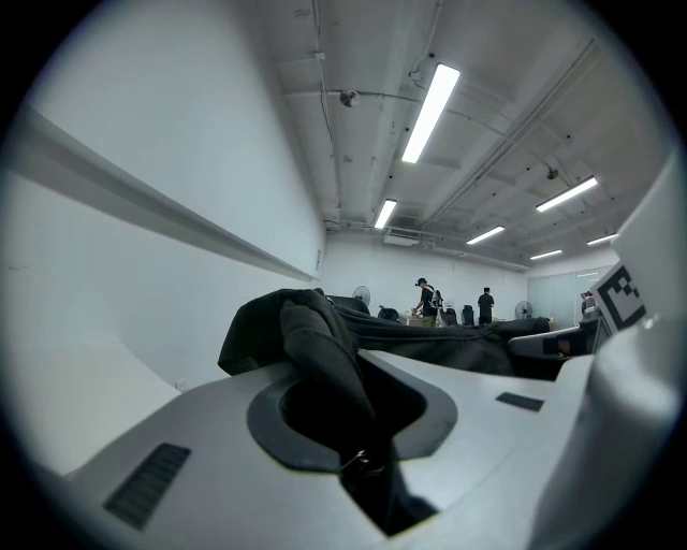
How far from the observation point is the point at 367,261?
4.702 metres

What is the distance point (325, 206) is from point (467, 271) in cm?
482.4

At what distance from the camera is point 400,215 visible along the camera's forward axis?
13.027ft

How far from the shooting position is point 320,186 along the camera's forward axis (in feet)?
9.185

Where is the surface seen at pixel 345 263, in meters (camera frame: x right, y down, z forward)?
(0.054, -0.271, 4.671)

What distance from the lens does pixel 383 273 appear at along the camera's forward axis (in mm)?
4660

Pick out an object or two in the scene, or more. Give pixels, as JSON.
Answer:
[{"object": "small metal ring", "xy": [360, 463]}]

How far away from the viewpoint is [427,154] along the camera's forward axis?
80.53 inches

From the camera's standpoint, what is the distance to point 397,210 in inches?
148.23

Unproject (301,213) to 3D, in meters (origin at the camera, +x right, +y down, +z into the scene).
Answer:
(-0.654, -0.930, 2.389)

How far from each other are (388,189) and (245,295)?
315.7 cm

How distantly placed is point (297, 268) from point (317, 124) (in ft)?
6.746

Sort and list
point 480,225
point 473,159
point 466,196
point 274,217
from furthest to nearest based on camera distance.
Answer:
1. point 480,225
2. point 466,196
3. point 473,159
4. point 274,217

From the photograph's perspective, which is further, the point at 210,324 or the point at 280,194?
the point at 280,194

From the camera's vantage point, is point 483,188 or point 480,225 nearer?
point 483,188

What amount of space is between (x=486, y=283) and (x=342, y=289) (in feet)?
16.209

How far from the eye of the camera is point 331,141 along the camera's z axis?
65.80 inches

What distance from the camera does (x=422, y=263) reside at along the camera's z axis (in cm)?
466.9
